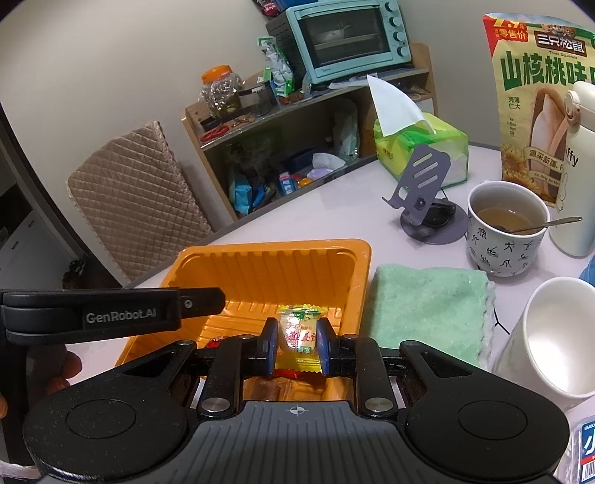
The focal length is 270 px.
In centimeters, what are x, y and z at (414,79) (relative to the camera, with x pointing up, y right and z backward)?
(69.2, 45.7, -85.0)

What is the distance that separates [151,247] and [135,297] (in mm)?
999

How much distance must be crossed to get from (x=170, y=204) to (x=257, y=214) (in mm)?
615

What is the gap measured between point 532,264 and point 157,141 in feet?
3.270

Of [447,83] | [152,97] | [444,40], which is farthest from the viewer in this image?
[152,97]

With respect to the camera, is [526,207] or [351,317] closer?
[351,317]

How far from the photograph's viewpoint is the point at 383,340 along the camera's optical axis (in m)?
0.206

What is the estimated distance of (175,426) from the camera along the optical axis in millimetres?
46

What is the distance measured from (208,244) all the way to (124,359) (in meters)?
0.247

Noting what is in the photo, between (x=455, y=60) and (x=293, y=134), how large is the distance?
76.1 centimetres

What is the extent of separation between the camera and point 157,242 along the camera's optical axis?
38.16 inches

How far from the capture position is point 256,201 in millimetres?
922

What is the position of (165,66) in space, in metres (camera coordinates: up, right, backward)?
(0.754, -0.520, -0.813)

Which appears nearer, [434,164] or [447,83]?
[434,164]

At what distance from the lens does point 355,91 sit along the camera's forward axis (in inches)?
32.68

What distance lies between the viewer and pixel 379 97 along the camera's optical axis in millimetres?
334

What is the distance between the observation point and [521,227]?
0.208 meters

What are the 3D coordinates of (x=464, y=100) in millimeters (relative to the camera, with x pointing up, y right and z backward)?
(561, 598, -744)

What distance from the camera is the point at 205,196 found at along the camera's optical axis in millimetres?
1198

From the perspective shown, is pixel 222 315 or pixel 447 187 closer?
pixel 222 315

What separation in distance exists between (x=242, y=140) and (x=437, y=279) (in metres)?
1.070

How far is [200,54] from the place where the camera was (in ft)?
2.747

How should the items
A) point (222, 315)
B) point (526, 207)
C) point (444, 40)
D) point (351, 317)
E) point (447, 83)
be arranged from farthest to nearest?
point (447, 83)
point (444, 40)
point (222, 315)
point (526, 207)
point (351, 317)
